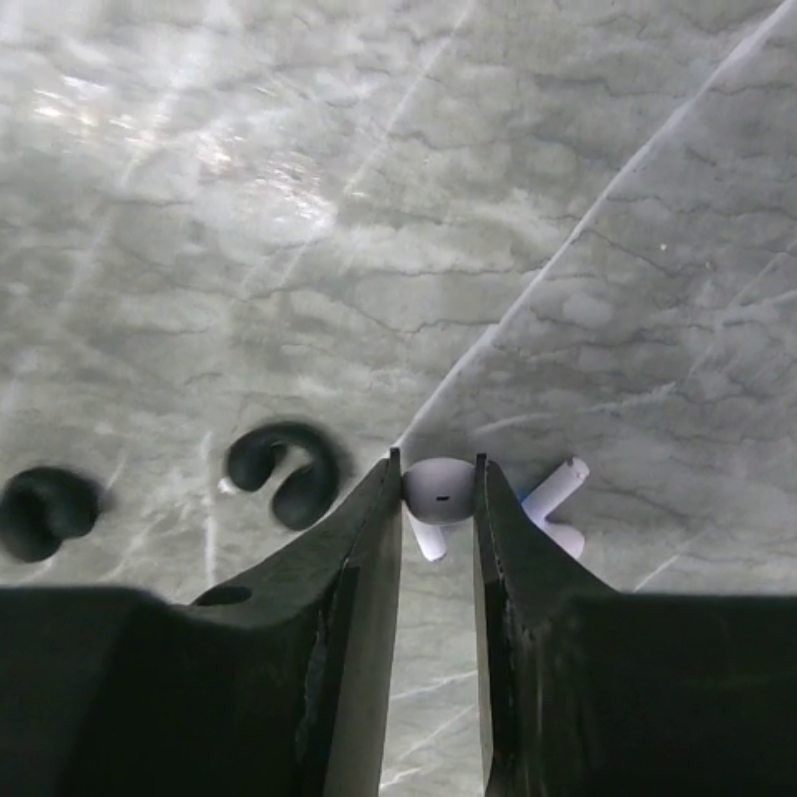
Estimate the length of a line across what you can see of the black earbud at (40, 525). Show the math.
Actual size ≈ 2.6 cm
Opposite edges: (26, 562), (63, 470)
Size in pixels = √((63 - 26)² + (562 - 470)²) = 99 px
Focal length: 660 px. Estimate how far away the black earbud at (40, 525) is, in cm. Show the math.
Distance = focal length · actual size / size in pixels = 660 · 2.6 / 99 = 17.3 cm
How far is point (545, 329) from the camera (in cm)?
13.7
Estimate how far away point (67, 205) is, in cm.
13.2
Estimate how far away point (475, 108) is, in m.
0.116
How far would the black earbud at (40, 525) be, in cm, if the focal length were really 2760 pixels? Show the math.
Distance = focal length · actual size / size in pixels = 2760 · 2.6 / 99 = 72.5 cm
